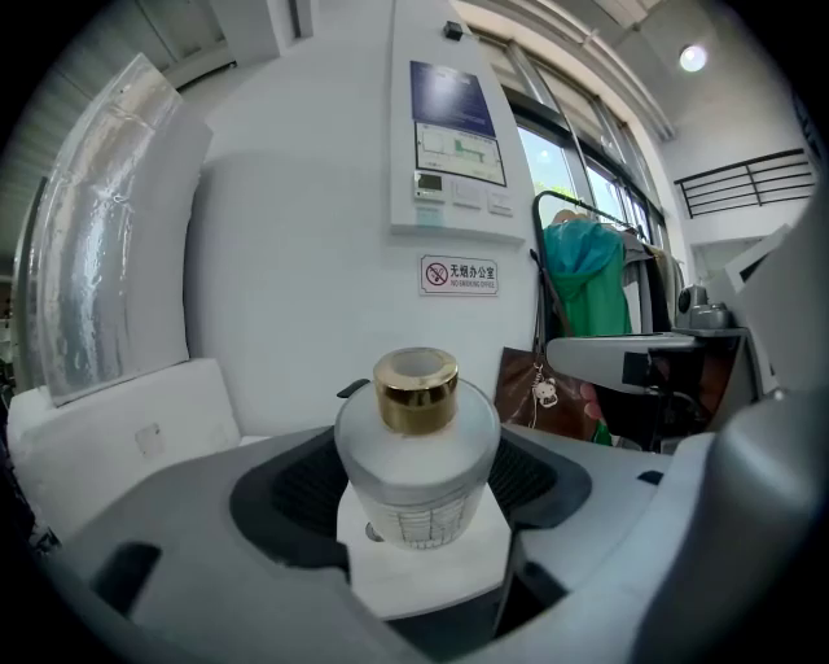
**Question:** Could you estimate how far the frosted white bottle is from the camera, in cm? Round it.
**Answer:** 7 cm.

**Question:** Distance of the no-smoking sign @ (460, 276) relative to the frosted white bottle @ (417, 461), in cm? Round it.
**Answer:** 53 cm.

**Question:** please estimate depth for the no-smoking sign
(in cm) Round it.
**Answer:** 54 cm.

